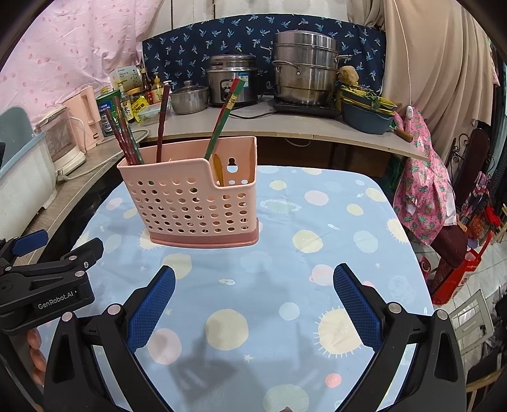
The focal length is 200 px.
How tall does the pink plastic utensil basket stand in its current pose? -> It's 14.3 cm tall.
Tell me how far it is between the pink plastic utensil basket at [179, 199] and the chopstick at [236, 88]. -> My estimate is 15.3 cm.
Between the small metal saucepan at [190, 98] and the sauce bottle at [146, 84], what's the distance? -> roughly 41.5 cm
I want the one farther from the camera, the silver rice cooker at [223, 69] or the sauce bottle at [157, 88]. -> I'd go with the sauce bottle.
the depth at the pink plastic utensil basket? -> 23.9 cm or so.
